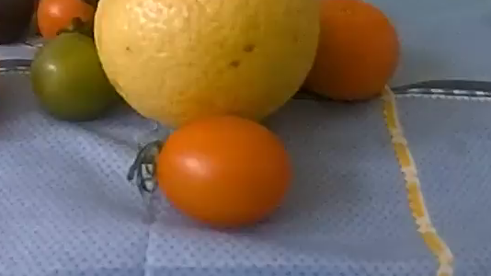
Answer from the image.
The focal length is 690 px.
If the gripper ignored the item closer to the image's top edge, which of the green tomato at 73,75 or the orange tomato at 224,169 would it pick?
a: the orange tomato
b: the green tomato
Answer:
a
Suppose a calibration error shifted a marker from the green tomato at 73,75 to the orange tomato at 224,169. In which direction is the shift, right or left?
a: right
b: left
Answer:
a
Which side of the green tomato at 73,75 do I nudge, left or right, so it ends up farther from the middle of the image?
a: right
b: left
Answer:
a
